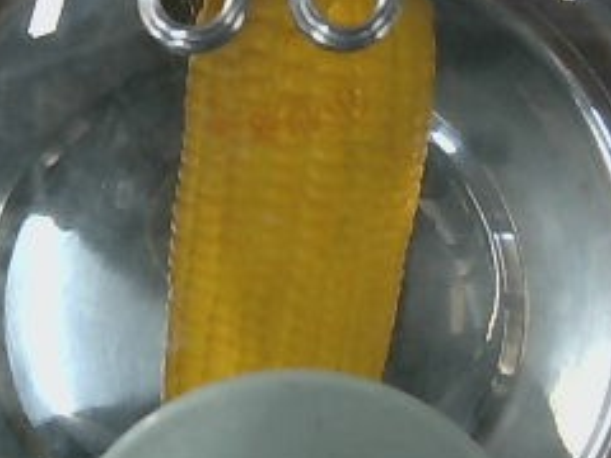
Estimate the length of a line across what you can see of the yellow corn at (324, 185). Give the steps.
Physical span ≈ 4.9 cm
Opposite edges: (179, 170), (417, 195)
Apparent span = √((417 - 179)² + (195 - 170)²) = 239 px
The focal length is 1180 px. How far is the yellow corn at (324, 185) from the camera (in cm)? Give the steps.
Distance = focal length × physical span / apparent span = 1180 × 4.9 / 239 = 24.2 cm
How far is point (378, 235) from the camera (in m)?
0.236
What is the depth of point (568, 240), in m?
0.277
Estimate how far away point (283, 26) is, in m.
0.221
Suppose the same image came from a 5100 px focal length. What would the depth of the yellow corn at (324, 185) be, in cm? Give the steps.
Distance = focal length × physical span / apparent span = 5100 × 4.9 / 239 = 104.6 cm
